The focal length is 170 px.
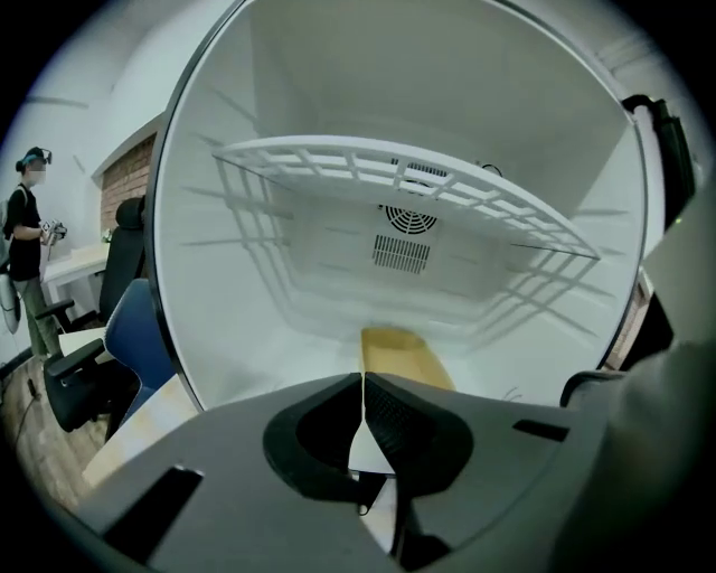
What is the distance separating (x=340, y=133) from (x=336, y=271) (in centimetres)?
22.2

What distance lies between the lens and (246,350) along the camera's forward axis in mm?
208

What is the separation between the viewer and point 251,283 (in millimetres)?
198

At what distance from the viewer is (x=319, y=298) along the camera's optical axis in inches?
11.64

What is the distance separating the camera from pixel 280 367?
0.244 m

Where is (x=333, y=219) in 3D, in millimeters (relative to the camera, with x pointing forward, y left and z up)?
(247, 38, 107)

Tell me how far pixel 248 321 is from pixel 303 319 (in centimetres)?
11.5

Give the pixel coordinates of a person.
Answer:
(22,240)

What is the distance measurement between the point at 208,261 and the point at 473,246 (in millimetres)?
348

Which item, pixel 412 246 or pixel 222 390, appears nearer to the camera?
pixel 222 390

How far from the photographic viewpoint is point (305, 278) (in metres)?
0.283

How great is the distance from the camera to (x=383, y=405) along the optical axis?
8.3cm

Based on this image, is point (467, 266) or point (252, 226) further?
point (467, 266)

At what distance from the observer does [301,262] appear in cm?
27.3

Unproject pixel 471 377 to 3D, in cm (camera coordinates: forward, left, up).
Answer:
(24.9, -20.1, -15.8)

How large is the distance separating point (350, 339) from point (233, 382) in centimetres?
20.0

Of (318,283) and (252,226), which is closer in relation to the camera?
(252,226)

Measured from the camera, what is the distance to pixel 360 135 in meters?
0.205
